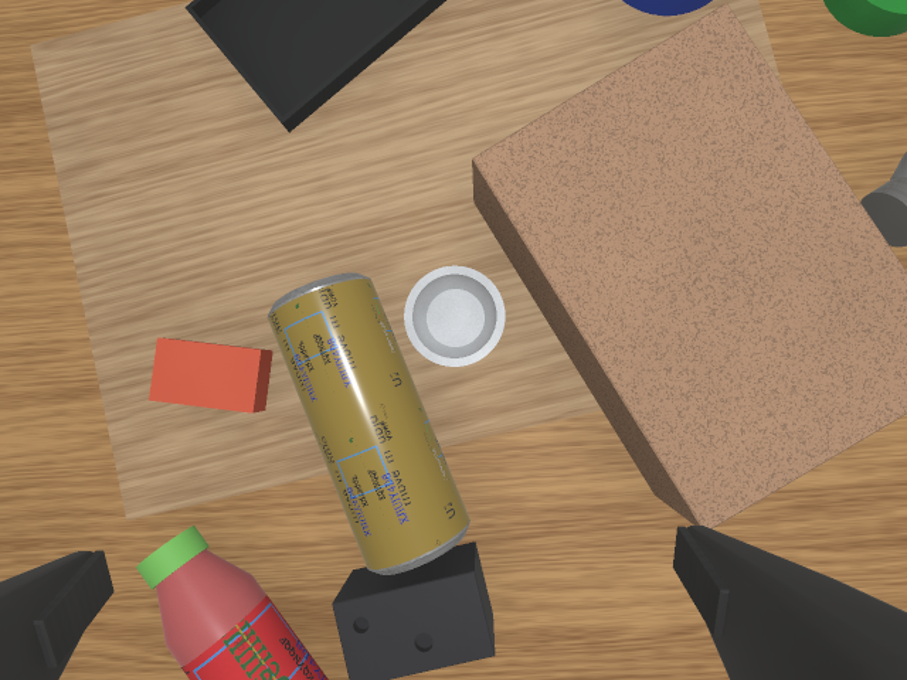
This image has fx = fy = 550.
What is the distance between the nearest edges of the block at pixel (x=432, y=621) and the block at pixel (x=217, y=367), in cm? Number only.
10
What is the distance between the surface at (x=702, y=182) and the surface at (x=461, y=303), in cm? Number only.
13
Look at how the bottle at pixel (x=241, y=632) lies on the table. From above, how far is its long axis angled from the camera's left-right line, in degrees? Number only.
52
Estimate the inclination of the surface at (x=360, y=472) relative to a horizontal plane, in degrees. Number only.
15
